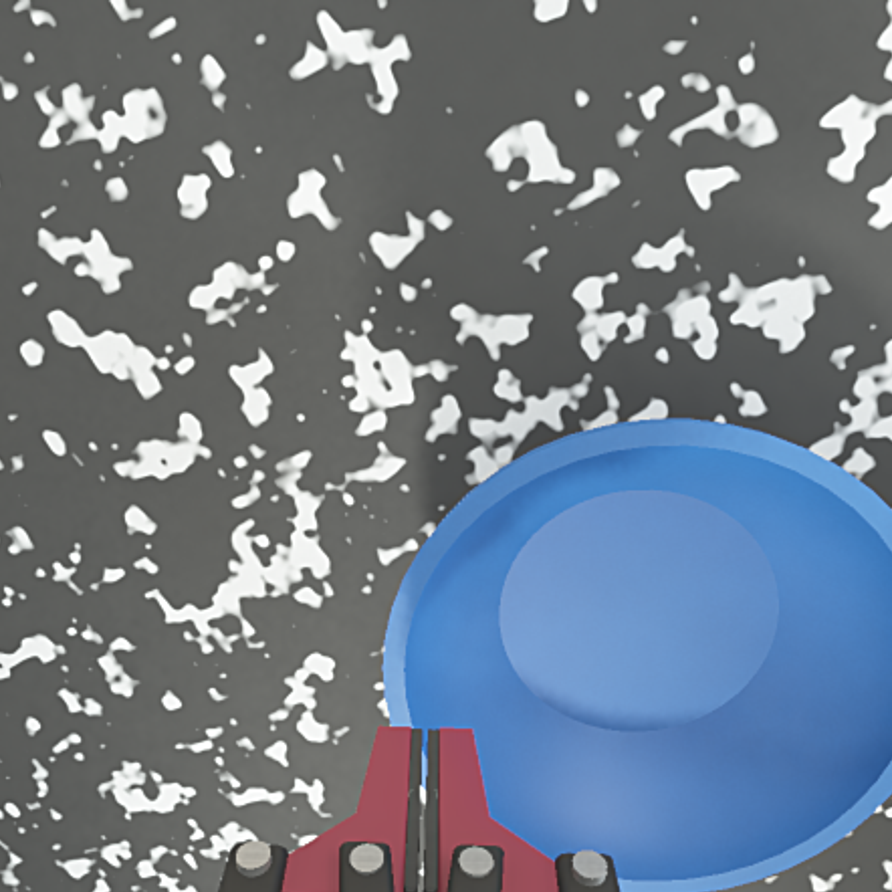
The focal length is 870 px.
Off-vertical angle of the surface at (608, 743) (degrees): 50 degrees
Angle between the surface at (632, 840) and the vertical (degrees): 27 degrees
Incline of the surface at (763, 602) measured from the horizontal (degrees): 0 degrees
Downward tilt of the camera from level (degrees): 71 degrees
